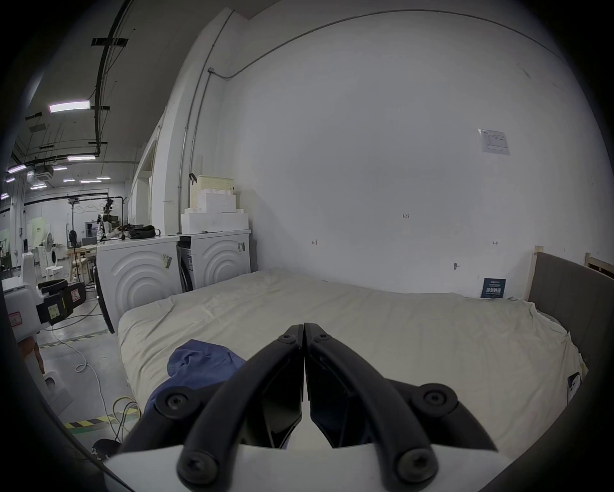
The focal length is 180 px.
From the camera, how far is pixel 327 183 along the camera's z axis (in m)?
1.245

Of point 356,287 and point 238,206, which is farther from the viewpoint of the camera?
point 238,206

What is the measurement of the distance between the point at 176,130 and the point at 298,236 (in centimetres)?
192.1

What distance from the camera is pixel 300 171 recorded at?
135.2cm

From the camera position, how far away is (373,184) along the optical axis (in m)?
1.078

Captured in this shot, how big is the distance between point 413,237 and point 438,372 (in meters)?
0.807

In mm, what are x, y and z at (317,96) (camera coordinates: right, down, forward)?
(86, -1251, 1178)

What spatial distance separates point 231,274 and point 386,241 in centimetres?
119.5

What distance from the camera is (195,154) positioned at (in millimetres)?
1741

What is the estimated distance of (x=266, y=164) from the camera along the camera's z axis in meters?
1.531

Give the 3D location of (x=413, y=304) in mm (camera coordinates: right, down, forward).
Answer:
(544, 297, 803)

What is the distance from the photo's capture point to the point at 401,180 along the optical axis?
3.214 ft

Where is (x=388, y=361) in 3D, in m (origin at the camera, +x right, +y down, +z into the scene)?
(0.242, 0.344, 0.440)

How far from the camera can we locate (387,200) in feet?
3.430

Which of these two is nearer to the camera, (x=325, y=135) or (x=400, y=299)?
(x=400, y=299)

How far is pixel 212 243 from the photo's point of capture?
123.6cm

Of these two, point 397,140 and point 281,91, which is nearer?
point 397,140

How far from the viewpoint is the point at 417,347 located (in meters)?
0.474

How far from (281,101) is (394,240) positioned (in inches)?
62.67

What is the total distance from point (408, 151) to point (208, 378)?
4.662 feet

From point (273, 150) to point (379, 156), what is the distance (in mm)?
931

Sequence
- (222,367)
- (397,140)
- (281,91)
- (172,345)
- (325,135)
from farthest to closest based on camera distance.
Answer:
(281,91), (325,135), (397,140), (172,345), (222,367)

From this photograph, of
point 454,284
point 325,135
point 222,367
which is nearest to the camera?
point 222,367
